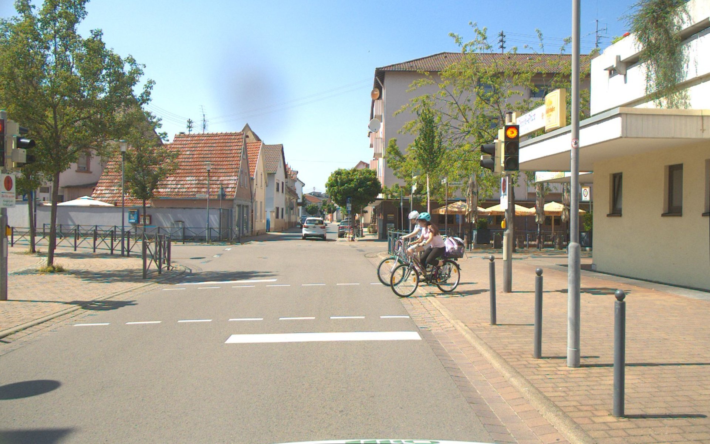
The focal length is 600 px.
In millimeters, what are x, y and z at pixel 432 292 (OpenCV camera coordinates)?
(1379, 1348, 11446)

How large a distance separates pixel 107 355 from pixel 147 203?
130ft

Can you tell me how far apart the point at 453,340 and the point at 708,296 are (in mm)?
5294

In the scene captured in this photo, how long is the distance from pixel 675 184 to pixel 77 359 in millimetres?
11460

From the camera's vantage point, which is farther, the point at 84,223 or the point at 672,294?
the point at 84,223

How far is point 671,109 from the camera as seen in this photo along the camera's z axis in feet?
40.7

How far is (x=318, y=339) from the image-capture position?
24.2ft

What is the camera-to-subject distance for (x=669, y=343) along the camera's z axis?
662 cm

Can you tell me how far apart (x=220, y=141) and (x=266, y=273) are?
3083 centimetres

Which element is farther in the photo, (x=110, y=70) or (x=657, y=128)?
(x=110, y=70)

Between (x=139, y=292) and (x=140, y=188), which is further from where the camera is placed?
(x=140, y=188)

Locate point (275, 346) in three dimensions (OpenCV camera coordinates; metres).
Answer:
(-1.01, 1.44, 7.07)

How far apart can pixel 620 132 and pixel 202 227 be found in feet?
103

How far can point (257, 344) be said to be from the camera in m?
7.14

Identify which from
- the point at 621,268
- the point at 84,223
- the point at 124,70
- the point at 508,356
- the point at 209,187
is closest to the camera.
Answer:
the point at 508,356

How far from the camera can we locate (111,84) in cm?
1629

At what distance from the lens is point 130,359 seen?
6505 mm

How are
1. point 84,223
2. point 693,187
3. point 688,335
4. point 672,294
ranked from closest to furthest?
point 688,335
point 672,294
point 693,187
point 84,223

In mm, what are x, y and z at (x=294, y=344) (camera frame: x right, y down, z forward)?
(-780, 1422, 7071)

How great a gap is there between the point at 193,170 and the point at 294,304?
36313mm

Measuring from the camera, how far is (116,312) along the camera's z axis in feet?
32.6

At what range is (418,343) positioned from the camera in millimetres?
7091

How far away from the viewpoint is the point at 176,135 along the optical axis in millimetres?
46830
